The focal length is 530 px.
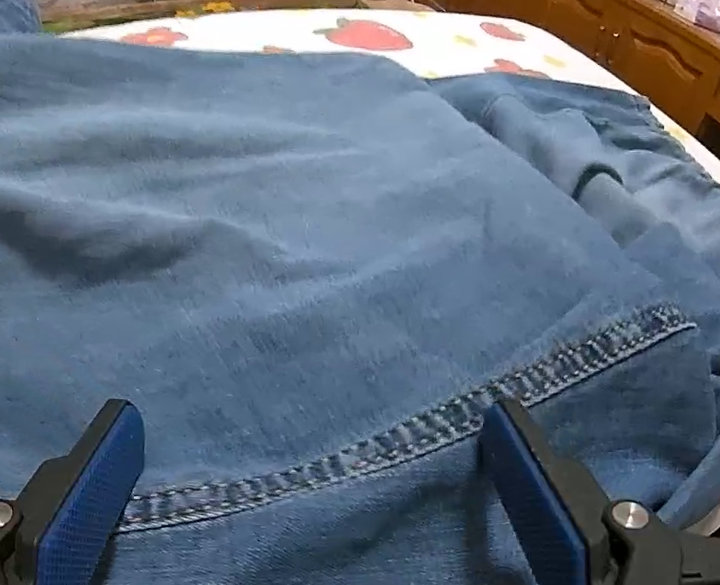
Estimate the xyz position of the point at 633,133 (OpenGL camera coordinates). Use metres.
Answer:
(0.193, 0.109, -0.322)

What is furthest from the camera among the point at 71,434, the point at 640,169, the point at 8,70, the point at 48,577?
the point at 640,169

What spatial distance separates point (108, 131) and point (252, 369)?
0.310 feet

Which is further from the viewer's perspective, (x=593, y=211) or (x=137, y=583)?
(x=593, y=211)

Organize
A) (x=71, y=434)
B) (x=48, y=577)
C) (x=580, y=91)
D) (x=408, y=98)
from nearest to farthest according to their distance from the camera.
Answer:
(x=48, y=577) → (x=71, y=434) → (x=408, y=98) → (x=580, y=91)

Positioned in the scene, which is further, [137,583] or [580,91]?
[580,91]

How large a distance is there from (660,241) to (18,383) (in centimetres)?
21.3

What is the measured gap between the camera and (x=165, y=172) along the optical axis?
0.518ft

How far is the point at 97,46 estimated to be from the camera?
6.40 inches

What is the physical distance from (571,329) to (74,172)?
0.500 feet

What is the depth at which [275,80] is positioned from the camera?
21.6cm

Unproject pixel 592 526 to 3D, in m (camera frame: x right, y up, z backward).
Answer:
(0.037, -0.037, -0.072)

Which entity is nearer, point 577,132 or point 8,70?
point 8,70

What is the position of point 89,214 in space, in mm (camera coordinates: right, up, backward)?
(-74, 21, -130)

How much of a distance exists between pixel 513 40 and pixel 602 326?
41.1 cm

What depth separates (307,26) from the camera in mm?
391

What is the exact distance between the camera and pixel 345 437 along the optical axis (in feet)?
0.37

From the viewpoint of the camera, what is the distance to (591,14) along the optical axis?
1.26 meters

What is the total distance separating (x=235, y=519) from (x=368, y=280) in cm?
7.5

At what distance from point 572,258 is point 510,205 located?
3.2 cm

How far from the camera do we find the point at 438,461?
10.9 cm

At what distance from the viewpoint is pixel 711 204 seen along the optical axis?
0.904 ft

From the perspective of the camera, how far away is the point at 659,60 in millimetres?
1117
